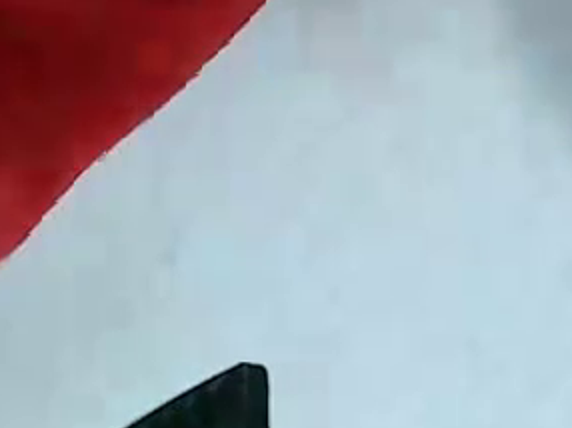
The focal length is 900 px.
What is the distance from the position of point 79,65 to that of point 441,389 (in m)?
0.11

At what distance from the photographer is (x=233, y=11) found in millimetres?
172

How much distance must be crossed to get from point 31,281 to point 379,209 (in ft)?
0.25

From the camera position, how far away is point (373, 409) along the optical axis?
20.5 cm

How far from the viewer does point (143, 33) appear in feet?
0.57

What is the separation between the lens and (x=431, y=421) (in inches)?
8.18

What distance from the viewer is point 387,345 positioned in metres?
0.20

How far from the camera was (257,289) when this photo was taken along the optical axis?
0.20 m

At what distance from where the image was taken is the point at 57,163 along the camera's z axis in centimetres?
17.4

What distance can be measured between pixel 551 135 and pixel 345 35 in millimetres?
53

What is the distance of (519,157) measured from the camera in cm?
20.3

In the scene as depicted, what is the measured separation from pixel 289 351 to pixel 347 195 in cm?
3.7

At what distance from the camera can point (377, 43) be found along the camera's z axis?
195 mm

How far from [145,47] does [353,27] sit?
0.152ft

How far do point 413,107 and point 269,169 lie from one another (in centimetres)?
3.4

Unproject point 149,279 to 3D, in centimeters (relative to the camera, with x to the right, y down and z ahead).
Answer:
(-2.9, 1.4, 19.4)

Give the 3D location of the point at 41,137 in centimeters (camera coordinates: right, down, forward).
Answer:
(-4.6, -1.4, 17.3)

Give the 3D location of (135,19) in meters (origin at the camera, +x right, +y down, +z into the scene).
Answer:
(-0.028, -0.036, 0.172)
